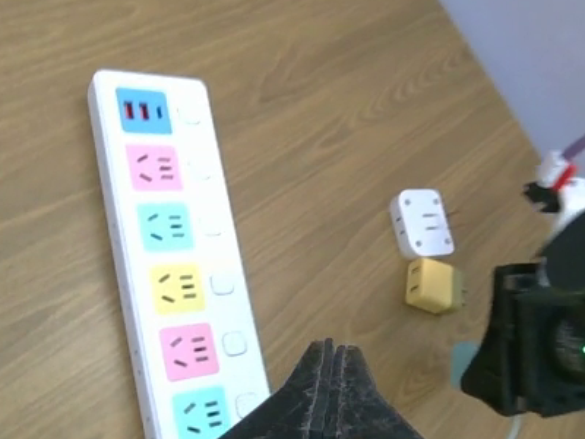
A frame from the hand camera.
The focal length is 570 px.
- Scanning the photo from its right edge to its left, does the centre come after or before the white plug at 417,209?
- after
- Asked to hand over the right-hand one of the two as seen in the picture, which would you give, the long white power strip or the white plug at 417,209?
- the white plug
- To crop the long white power strip out of the photo while keeping the white plug at 417,209, which edge should you trim from: top or bottom?
- bottom
- To get the long white power strip centred in the shot as soon as possible, should the camera turn left or right?
- left
- With x growing to the right, is centre_x minus the yellow plug at 433,283's x less than zero?
- yes
- In a camera coordinate system whose z axis points into the scene, would the long white power strip sit at a lower z than the white plug at 417,209?
- yes
